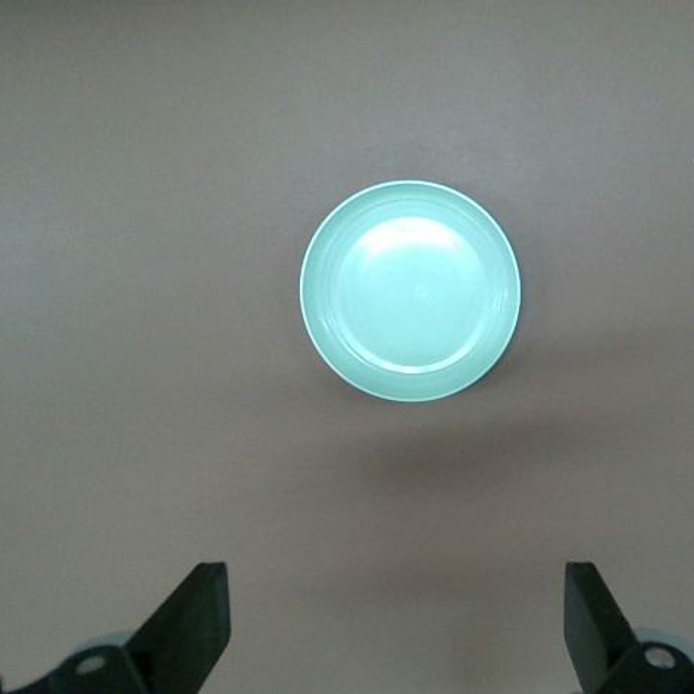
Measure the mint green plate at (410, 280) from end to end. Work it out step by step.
Physical span ≈ 19.6 cm
Opposite edges: (410, 181), (410, 400)
Apparent span = 400 − 181 = 219 px
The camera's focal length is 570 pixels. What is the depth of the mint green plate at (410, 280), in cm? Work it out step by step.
Distance from the camera = focal length × physical span ÷ apparent span = 570 × 19.6 ÷ 219 = 51.0 cm
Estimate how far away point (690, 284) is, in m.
0.52
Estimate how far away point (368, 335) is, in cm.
53.2
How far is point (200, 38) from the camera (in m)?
0.50
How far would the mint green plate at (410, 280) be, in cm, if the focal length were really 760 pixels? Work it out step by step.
Distance from the camera = focal length × physical span ÷ apparent span = 760 × 19.6 ÷ 219 = 68.0 cm
